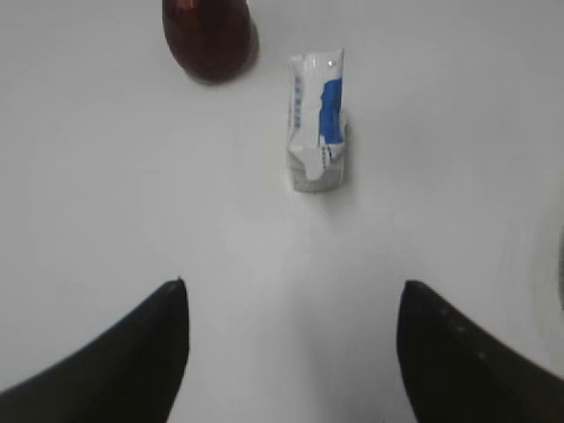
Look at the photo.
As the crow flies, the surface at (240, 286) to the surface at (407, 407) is 147 mm.
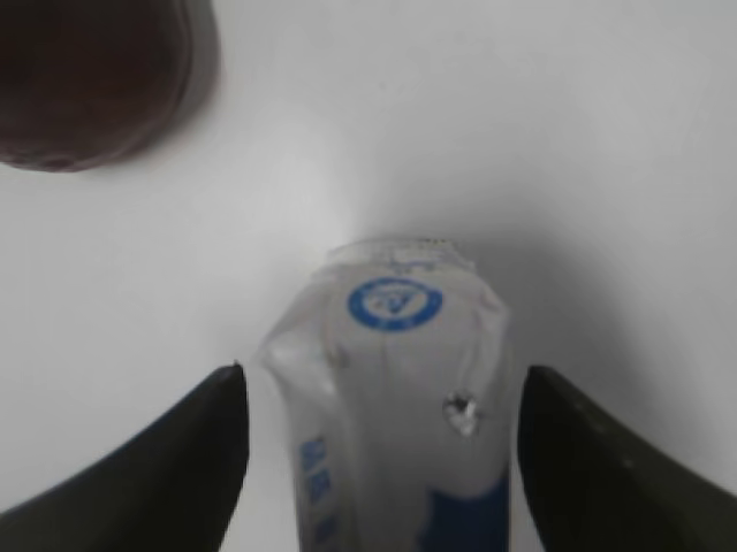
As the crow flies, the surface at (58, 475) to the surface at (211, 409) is 128 mm.
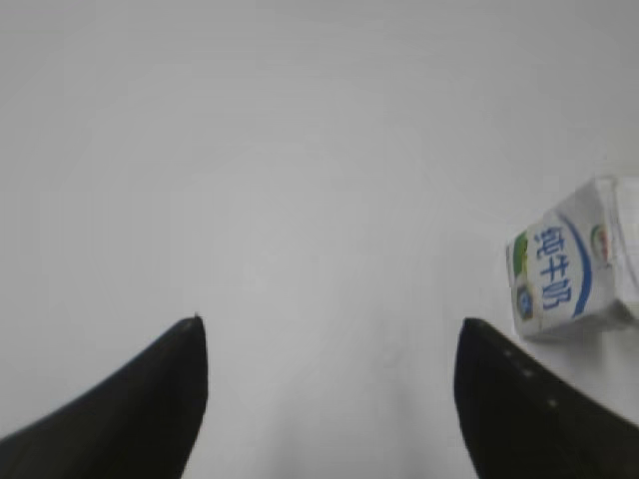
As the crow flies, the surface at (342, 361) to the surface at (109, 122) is 242 mm.
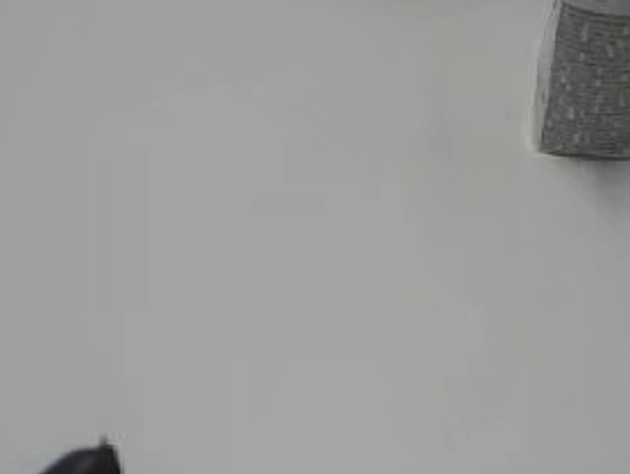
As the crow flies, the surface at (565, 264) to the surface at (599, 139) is 56 mm.
